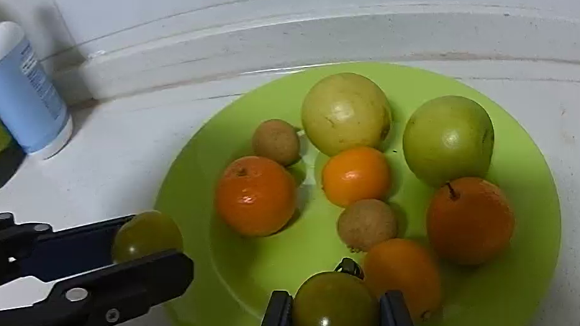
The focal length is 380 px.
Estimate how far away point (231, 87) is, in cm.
30.2
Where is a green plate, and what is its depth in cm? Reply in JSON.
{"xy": [490, 302], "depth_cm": 15.3}
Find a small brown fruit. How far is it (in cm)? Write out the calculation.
Location: (366, 223)
Opposite edges: (339, 237), (392, 210)
Size in pixels = √((392 − 339)² + (237 − 210)²) = 59 px
Actual size ≈ 2.7 cm
Distance from the camera = focal length × actual size / size in pixels = 380 × 2.7 / 59 = 17.4 cm
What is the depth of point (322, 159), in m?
0.229
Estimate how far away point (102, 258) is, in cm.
13.6
